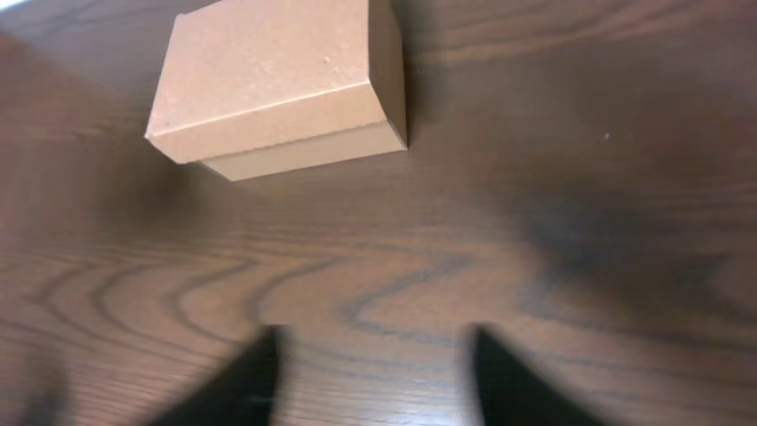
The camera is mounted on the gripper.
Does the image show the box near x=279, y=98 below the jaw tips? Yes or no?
no
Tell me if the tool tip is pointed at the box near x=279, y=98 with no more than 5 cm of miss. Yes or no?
no
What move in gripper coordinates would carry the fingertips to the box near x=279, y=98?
6.8 cm to the left / 3.1 cm up / 20.6 cm forward
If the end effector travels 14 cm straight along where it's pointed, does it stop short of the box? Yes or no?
yes
